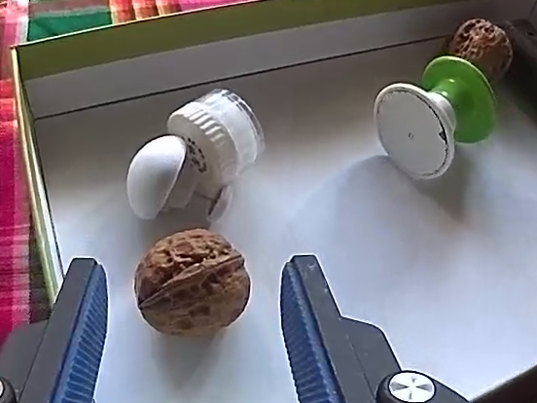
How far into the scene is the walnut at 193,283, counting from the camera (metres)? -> 0.145 metres
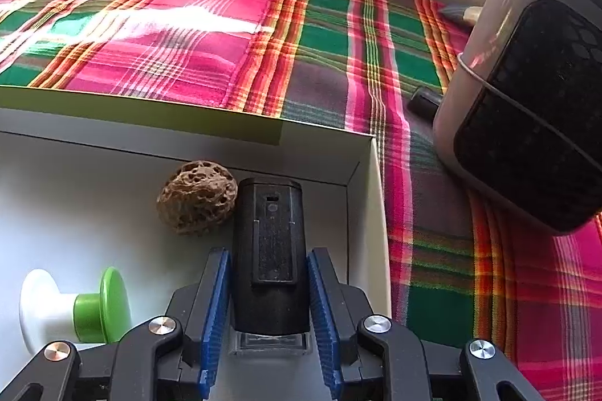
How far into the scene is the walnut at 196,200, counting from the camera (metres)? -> 0.119 metres
